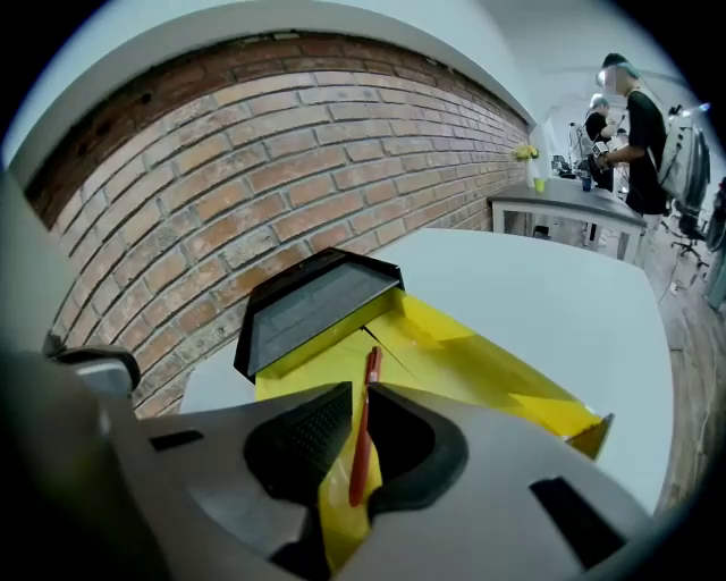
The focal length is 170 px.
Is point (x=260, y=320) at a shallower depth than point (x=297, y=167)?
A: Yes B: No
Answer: A
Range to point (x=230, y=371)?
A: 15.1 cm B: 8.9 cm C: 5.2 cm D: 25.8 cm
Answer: D
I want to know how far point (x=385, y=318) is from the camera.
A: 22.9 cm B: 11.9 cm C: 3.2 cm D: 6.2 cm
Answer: A
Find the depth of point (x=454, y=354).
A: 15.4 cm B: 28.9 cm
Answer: A
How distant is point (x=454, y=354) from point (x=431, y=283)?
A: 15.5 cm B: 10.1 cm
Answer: A
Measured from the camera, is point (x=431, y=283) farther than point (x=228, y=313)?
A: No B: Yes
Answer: A
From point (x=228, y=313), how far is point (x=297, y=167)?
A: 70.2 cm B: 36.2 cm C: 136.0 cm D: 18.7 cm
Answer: B
